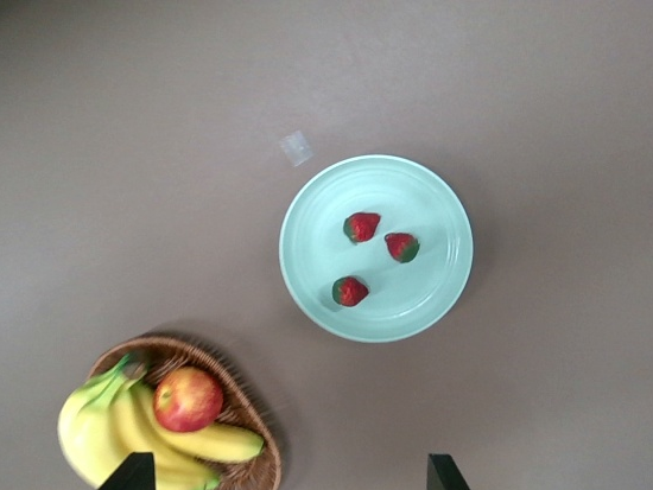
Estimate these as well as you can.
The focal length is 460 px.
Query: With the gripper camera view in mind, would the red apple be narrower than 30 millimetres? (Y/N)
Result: N.
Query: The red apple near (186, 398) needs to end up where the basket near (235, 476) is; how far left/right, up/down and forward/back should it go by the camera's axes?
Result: 34 millimetres right, then 127 millimetres down, then 100 millimetres forward.
